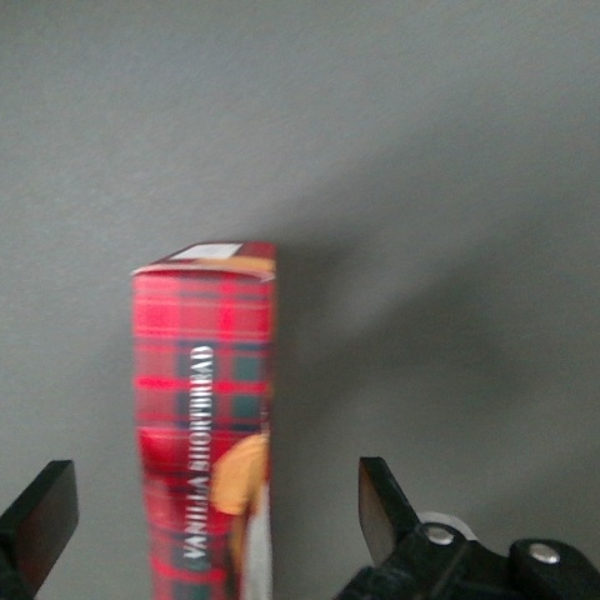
The gripper's vertical error to the box located at <203, 300>, expressed in its own frame, is 6 centimeters up.
The estimated depth of the box located at <203, 300> from the camera is 14 centimeters.
